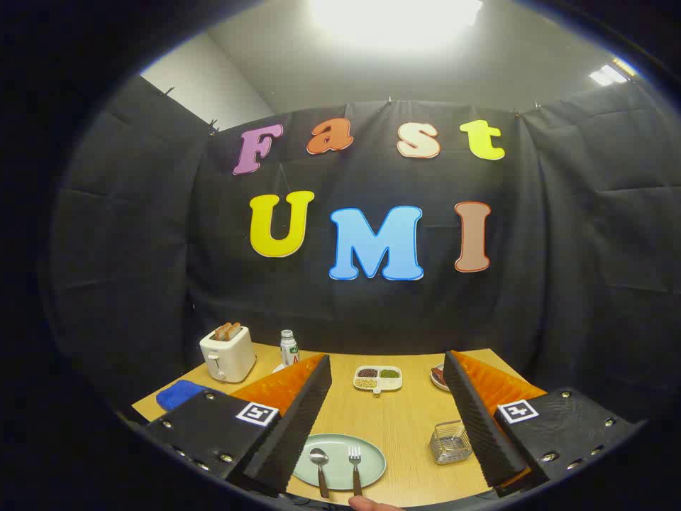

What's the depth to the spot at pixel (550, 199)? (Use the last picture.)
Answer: Roughly 26.9 inches.
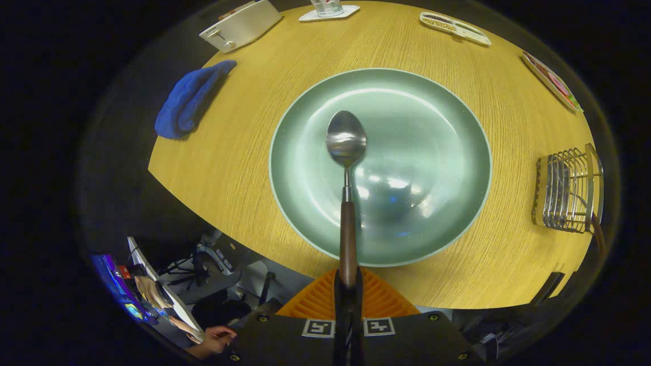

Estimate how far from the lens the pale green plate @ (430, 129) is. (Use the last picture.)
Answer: Roughly 6.2 inches.
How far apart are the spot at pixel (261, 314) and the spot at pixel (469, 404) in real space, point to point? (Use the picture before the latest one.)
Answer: Roughly 40.8 inches.
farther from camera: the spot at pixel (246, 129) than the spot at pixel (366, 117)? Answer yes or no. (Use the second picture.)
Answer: Yes.
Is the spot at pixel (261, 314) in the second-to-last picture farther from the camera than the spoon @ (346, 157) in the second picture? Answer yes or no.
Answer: Yes.
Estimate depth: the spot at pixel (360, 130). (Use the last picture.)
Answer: Roughly 6.7 inches.
